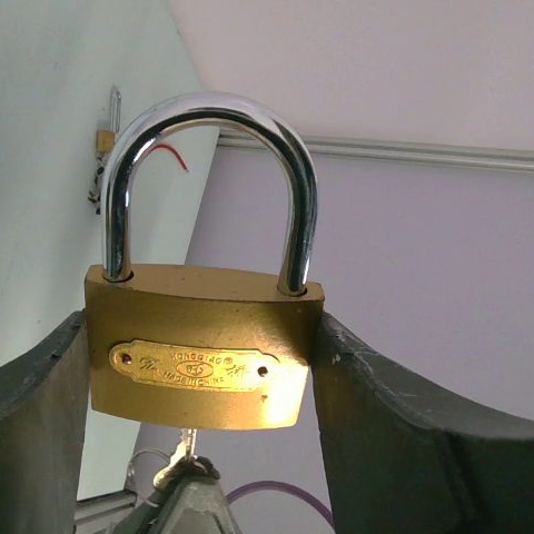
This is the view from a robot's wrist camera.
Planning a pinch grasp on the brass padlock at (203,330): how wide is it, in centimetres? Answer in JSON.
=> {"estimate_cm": 5.5}
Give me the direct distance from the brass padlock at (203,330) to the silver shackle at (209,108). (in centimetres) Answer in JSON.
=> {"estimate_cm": 5.8}
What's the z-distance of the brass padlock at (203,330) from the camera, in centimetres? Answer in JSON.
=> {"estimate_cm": 13.1}
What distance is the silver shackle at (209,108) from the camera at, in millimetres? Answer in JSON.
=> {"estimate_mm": 112}
